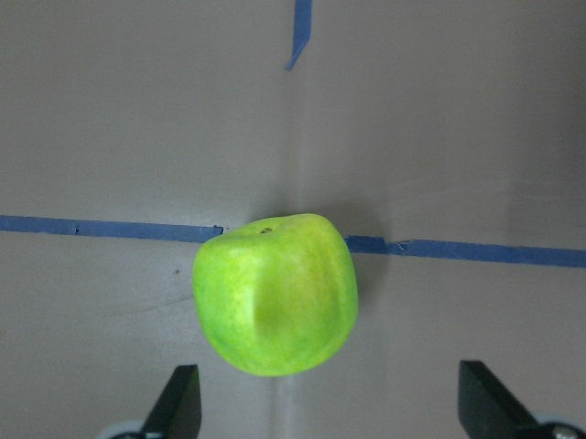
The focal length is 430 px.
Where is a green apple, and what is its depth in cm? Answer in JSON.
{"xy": [276, 296], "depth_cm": 18.1}
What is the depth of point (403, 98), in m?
0.239
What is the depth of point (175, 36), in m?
0.252
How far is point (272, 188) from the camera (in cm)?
25.1
